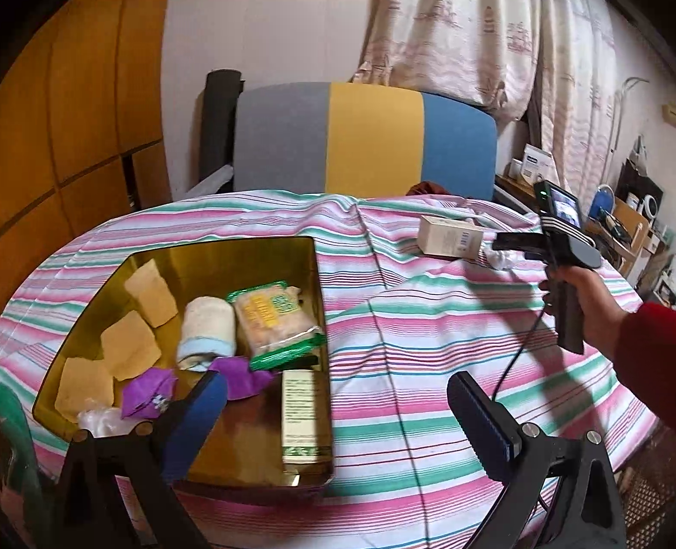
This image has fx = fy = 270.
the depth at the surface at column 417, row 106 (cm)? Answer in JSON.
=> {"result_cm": 87.7}
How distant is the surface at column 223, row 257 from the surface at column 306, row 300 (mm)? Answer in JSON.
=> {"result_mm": 127}
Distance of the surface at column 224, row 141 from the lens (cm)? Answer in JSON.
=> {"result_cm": 96.5}
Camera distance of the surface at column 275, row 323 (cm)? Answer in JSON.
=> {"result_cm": 19.2}
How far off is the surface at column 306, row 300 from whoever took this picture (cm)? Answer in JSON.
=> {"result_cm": 30.0}
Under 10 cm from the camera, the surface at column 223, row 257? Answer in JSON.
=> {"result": false}
